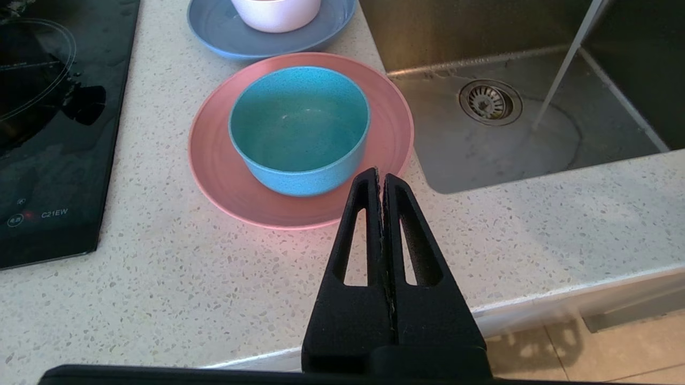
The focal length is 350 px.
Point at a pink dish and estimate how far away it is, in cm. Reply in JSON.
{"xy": [272, 210], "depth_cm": 27.0}
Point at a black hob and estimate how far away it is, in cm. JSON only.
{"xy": [65, 36], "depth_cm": 41.5}
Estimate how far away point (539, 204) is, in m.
0.300
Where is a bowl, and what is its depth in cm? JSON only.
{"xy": [301, 113], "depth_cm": 31.8}
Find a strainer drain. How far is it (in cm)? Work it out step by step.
Pixel: (488, 99)
Endpoints: (459, 94), (521, 110)
Size in pixels = sqrt((521 - 459)**2 + (110 - 94)**2) = 64 px
Actual size ~ 11.4 cm
Depth = focal length * actual size / size in pixels = 350 * 11.4 / 64 = 62.3 cm
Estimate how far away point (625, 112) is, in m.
0.611
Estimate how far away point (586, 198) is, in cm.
30.1
